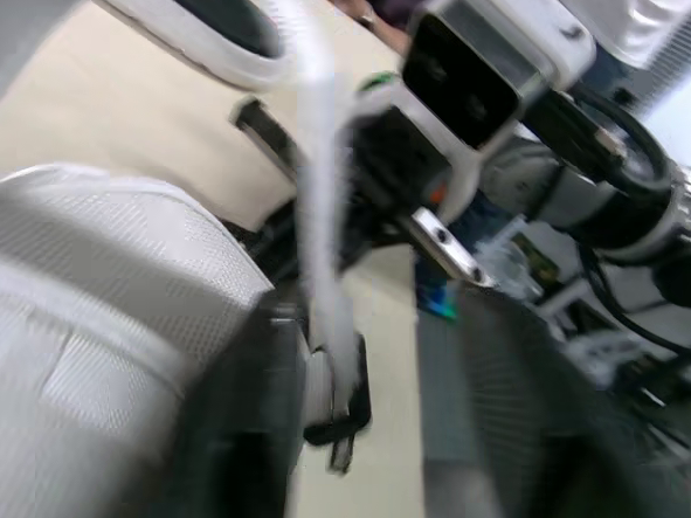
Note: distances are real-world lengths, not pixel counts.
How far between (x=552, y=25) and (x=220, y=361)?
123mm

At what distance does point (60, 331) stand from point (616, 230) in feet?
0.912

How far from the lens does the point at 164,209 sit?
89 mm

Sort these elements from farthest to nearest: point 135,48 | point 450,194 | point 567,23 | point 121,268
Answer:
1. point 135,48
2. point 450,194
3. point 567,23
4. point 121,268

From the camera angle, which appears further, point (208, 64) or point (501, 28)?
point (208, 64)

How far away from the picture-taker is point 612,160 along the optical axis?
0.140 meters

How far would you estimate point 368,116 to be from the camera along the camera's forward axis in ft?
0.566

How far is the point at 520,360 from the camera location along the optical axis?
0.070m

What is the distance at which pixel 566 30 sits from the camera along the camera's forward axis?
0.126 m

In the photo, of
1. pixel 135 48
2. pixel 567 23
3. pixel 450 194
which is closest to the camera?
pixel 567 23

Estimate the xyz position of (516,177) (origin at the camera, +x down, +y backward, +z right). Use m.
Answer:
(-0.044, -0.248, 0.091)

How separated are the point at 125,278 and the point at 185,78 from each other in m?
0.214

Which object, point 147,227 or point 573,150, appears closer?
point 147,227

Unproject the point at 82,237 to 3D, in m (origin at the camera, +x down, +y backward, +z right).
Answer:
(-0.004, -0.076, -0.044)

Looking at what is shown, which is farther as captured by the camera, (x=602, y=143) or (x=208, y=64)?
(x=208, y=64)

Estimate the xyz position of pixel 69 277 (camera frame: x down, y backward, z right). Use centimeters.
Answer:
(0.3, -7.7, -4.7)

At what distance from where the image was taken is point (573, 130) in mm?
140

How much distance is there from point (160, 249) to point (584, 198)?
22.8cm

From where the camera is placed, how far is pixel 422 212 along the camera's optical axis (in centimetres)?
16.9

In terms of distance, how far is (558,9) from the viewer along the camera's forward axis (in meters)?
0.127

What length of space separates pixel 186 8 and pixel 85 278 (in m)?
0.245

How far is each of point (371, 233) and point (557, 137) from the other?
2.69 inches

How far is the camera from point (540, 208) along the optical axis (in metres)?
0.254
